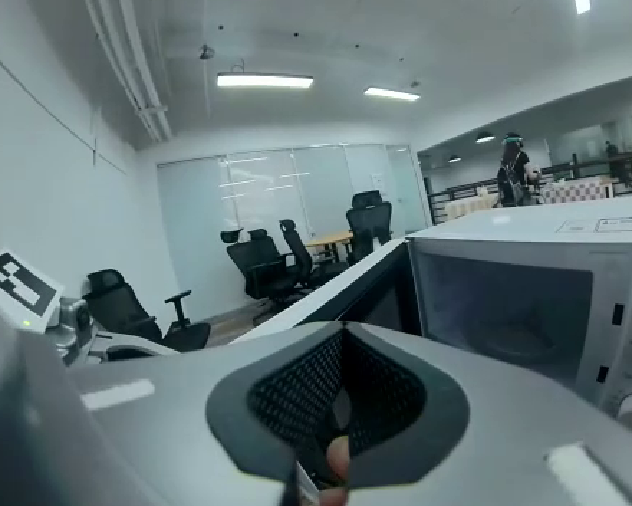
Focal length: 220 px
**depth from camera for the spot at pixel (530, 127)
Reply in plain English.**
The spot at pixel (530, 127) lies at roughly 9.9 ft from the camera.

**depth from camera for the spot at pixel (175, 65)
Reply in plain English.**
The spot at pixel (175, 65) lies at roughly 7.0 ft from the camera.

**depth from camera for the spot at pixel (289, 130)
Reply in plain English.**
The spot at pixel (289, 130) lies at roughly 11.5 ft from the camera.

